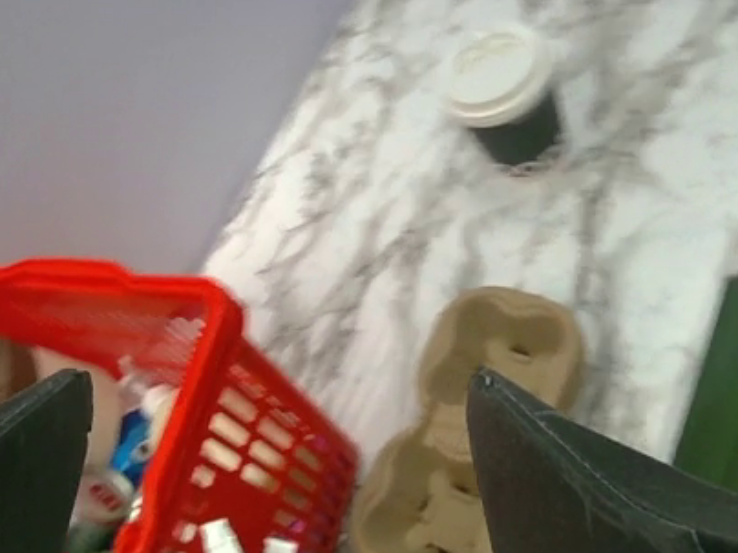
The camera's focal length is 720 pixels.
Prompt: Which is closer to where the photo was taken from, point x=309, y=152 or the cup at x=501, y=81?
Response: The cup at x=501, y=81.

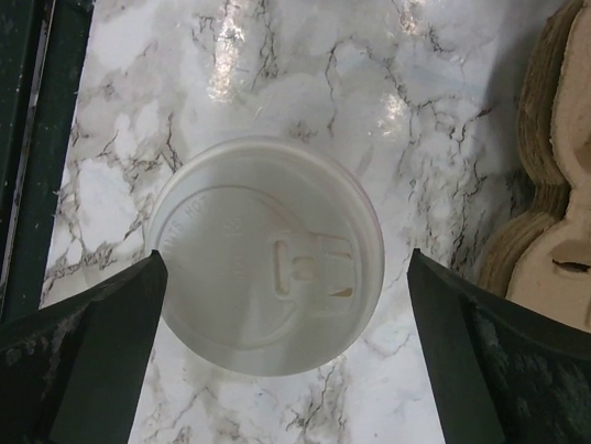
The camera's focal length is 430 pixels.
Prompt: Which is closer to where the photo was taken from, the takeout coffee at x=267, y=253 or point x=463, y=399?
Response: Point x=463, y=399.

